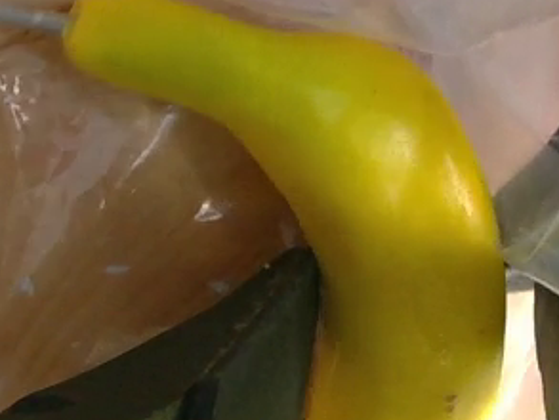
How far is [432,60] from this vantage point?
16.5 cm

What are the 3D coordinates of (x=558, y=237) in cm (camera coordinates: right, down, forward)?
(4.3, 0.4, 11.0)

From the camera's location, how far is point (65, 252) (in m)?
0.121

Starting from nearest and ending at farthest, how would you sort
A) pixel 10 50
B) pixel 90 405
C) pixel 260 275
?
pixel 90 405
pixel 10 50
pixel 260 275

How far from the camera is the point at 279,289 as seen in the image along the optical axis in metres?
0.124

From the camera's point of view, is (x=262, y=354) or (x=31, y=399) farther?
(x=262, y=354)

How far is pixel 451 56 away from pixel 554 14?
0.047 m

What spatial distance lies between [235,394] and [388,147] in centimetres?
4.3

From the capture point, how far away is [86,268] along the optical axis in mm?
124

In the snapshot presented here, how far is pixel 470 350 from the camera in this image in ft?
0.411

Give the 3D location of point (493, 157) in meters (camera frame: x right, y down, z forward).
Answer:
(0.056, -0.014, 0.189)

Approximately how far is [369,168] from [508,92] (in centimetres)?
8.9

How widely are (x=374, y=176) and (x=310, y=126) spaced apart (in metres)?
0.012

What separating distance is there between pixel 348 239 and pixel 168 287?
34 millimetres

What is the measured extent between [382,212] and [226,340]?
0.106ft

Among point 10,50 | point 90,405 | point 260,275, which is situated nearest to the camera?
point 90,405

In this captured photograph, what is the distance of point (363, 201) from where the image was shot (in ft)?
0.382

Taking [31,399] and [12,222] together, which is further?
[12,222]

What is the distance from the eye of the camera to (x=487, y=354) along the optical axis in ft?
0.419

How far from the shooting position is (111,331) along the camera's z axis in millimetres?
130

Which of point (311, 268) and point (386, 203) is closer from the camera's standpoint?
point (386, 203)

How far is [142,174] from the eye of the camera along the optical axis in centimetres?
12.6

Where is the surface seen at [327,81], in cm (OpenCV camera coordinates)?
(0.7, -2.0, 11.4)
